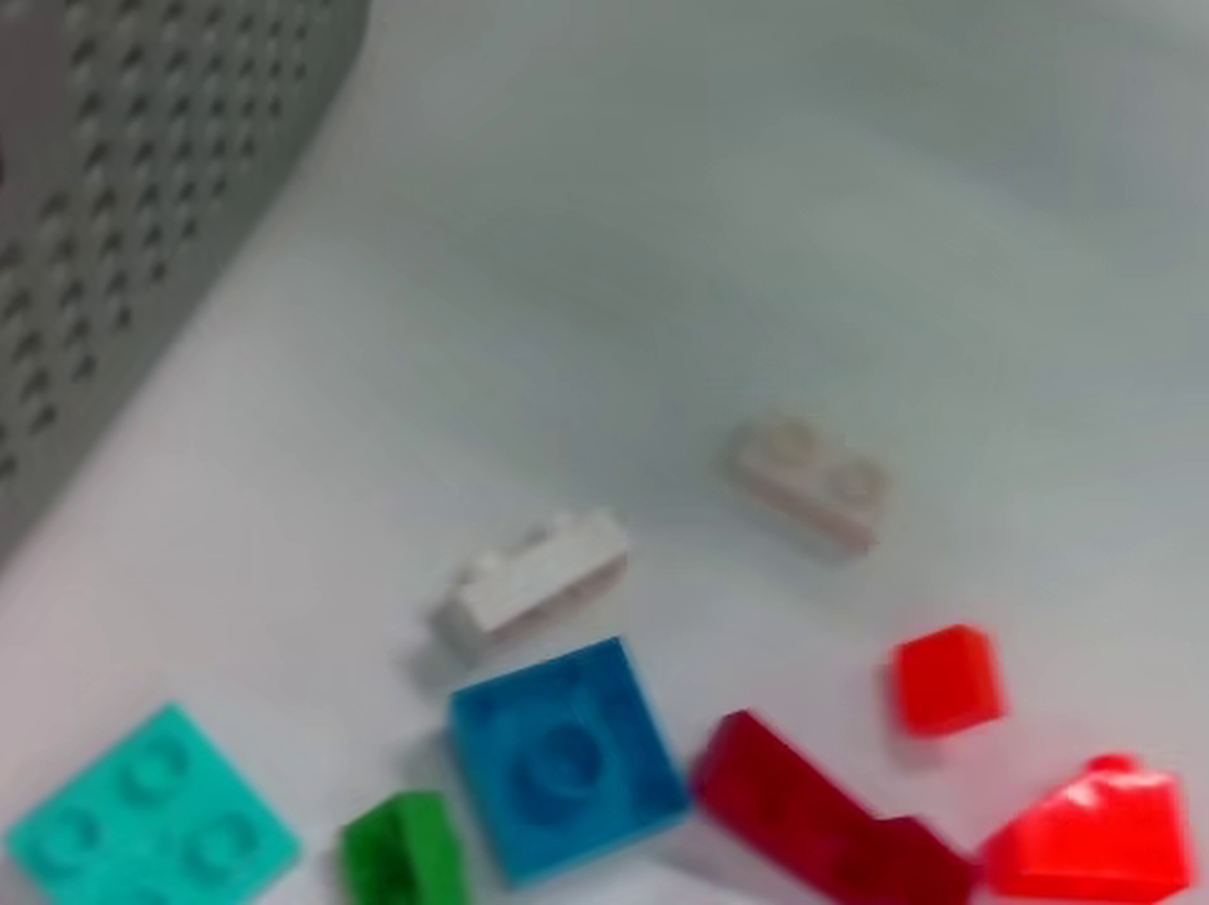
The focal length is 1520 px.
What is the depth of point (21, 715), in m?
0.244
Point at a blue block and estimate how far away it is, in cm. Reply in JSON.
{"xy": [570, 773], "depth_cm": 25.3}
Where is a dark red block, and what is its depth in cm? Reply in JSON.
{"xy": [766, 793], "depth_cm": 25.7}
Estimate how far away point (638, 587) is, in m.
0.282
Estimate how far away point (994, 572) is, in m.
0.303
